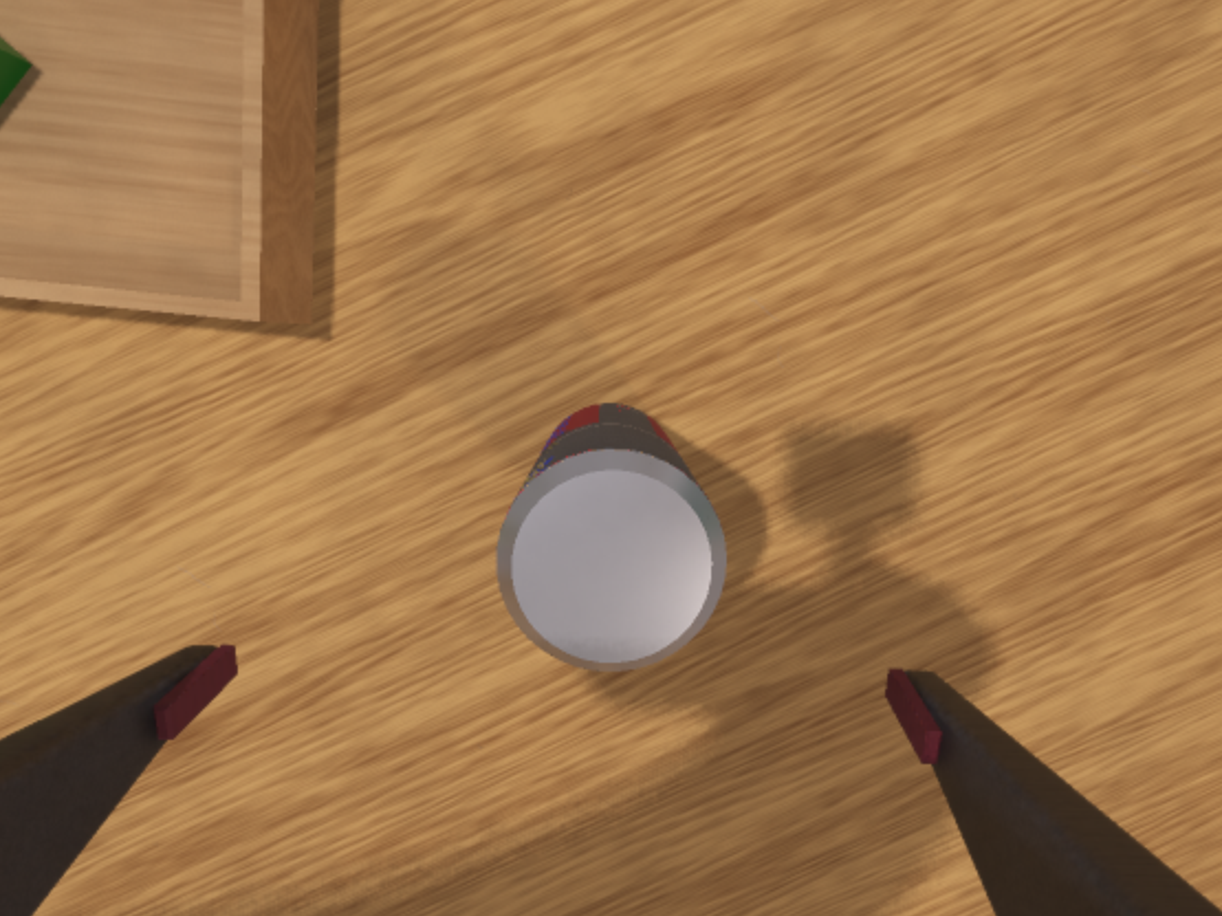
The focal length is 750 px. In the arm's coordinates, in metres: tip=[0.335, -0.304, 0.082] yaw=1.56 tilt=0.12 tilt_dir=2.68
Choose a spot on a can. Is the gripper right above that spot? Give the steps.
Can: pixel (611, 544)
Going straight down, the gripper lands at: (577, 566)
Offset right in the image ≈ 0.007 m
Offset up in the image ≈ 0.005 m
Image right, in the arm's axes = (cos(yaw), sin(yaw)) = (cos(1.56), sin(1.56)) = (0.011, 1.000)
Image up, in the arm's axes = (-sin(yaw), cos(yaw)) = (-1.000, 0.011)
Move = offset right · image right + offset up · image up = 0.007 · (0.011, 1.000) + 0.005 · (-1.000, 0.011) = (-0.005, 0.007) m
Target = tip + move = (0.335, -0.304) + (-0.005, 0.007) = (0.330, -0.297) m
Length of the move = √((-0.005)² + 0.007²) = 0.009 m
Lined up (within 0.02 m)? 0.009 < 0.02, so yes
